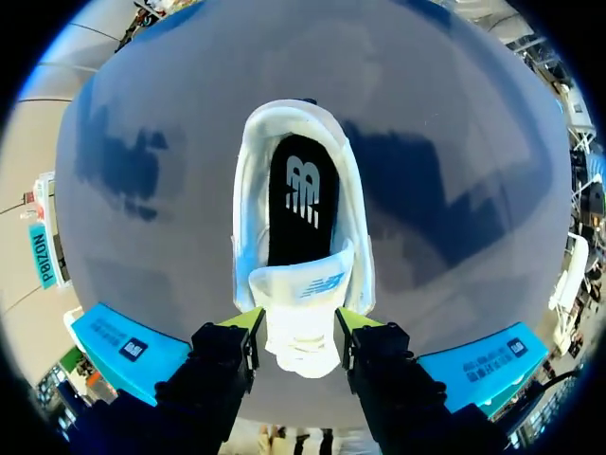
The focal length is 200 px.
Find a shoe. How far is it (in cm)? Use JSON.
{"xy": [301, 242], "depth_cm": 17.6}
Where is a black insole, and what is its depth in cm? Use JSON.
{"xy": [304, 177], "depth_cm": 16.0}
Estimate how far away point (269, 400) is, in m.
0.31
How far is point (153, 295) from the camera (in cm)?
26.7
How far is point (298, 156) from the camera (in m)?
0.15
